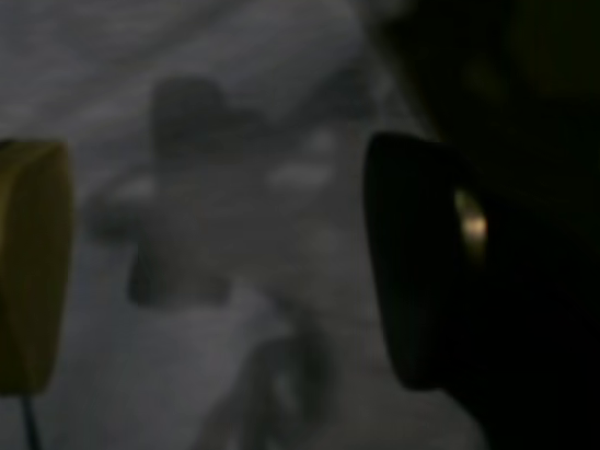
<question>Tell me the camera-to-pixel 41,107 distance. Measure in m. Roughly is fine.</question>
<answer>0.19</answer>
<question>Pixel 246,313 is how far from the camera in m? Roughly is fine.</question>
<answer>0.19</answer>
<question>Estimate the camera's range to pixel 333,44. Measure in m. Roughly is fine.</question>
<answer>0.19</answer>
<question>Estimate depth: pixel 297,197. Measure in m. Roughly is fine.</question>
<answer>0.19</answer>
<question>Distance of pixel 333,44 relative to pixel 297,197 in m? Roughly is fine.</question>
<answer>0.05</answer>
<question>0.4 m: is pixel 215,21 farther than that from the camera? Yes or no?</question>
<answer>no</answer>
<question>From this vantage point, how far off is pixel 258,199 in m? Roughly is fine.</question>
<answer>0.19</answer>
